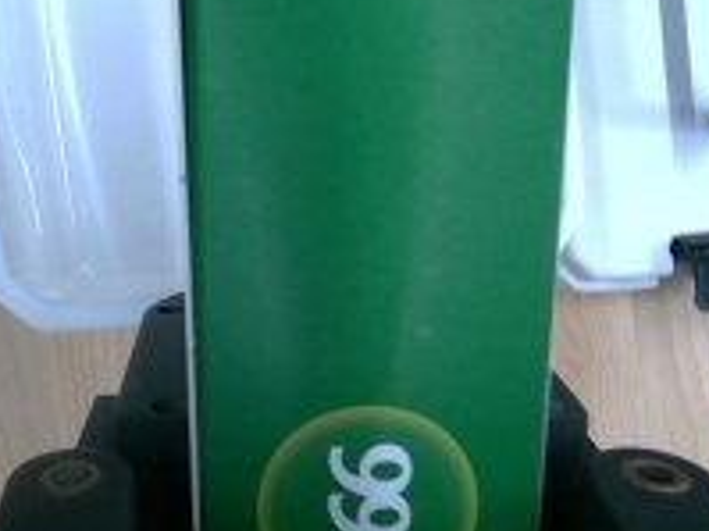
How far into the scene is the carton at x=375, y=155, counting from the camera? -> 6.2 centimeters
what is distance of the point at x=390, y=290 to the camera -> 6.4 centimeters
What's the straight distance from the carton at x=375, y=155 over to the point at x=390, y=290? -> 1.1 centimeters
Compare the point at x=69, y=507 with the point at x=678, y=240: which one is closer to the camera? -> the point at x=69, y=507
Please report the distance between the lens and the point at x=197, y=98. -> 6.0 centimeters
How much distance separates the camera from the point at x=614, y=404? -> 38.8 centimeters
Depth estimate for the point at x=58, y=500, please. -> 6.6 centimeters
